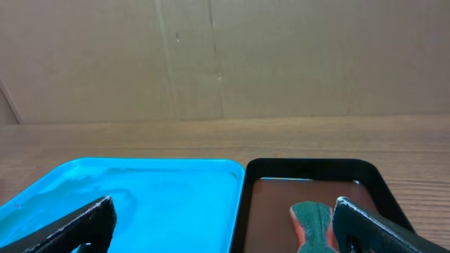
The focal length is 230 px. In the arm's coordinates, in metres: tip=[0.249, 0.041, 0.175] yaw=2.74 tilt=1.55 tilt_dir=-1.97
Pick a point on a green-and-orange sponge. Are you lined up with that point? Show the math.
Green-and-orange sponge: at (313, 221)
Spot straight below the gripper: below the picture
Gap right in the picture: about 0.089 m
Gap up in the picture: about 0.126 m
Picture right, in the arm's axes = (cos(yaw), sin(yaw)) = (cos(2.74), sin(2.74)) = (-0.920, 0.391)
Picture up, in the arm's axes = (-sin(yaw), cos(yaw)) = (-0.391, -0.920)
Move = gap right * picture right + gap up * picture up = 0.089 * (-0.920, 0.391) + 0.126 * (-0.391, -0.920) = (-0.131, -0.081) m
New position = tip + move = (0.249, 0.041) + (-0.131, -0.081) = (0.118, -0.040) m
Length of the move = sqrt((-0.131)^2 + (-0.081)^2) = 0.154 m
Lined up (within 0.02 m)? 0.154 >= 0.02, so no
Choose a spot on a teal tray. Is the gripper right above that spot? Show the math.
Teal tray: at (162, 190)
Spot straight below the gripper: below the picture
Gap right in the picture: about -0.131 m
Gap up in the picture: about 0.241 m
Picture right, in the arm's axes = (cos(yaw), sin(yaw)) = (cos(2.74), sin(2.74)) = (-0.920, 0.391)
Picture up, in the arm's axes = (-sin(yaw), cos(yaw)) = (-0.391, -0.920)
Move = gap right * picture right + gap up * picture up = -0.131 * (-0.920, 0.391) + 0.241 * (-0.391, -0.920) = (0.026, -0.273) m
New position = tip + move = (0.249, 0.041) + (0.026, -0.273) = (0.275, -0.232) m
Length of the move = sqrt(0.026^2 + (-0.273)^2) = 0.274 m
Lined up (within 0.02 m)? 0.274 >= 0.02, so no
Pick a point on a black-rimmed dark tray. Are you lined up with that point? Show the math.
Black-rimmed dark tray: at (309, 166)
Spot straight below the gripper: below the picture
Gap right in the picture: about 0.119 m
Gap up in the picture: about 0.231 m
Picture right, in the arm's axes = (cos(yaw), sin(yaw)) = (cos(2.74), sin(2.74)) = (-0.920, 0.391)
Picture up, in the arm's axes = (-sin(yaw), cos(yaw)) = (-0.391, -0.920)
Move = gap right * picture right + gap up * picture up = 0.119 * (-0.920, 0.391) + 0.231 * (-0.391, -0.920) = (-0.200, -0.166) m
New position = tip + move = (0.249, 0.041) + (-0.200, -0.166) = (0.049, -0.125) m
Length of the move = sqrt((-0.200)^2 + (-0.166)^2) = 0.260 m
Lined up (within 0.02 m)? 0.260 >= 0.02, so no
